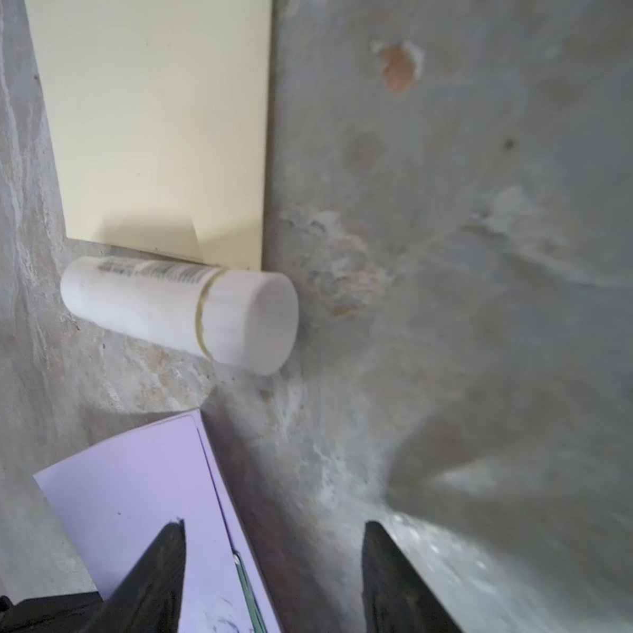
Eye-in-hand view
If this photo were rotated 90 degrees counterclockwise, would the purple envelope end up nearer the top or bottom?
bottom
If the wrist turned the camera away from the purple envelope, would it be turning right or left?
right
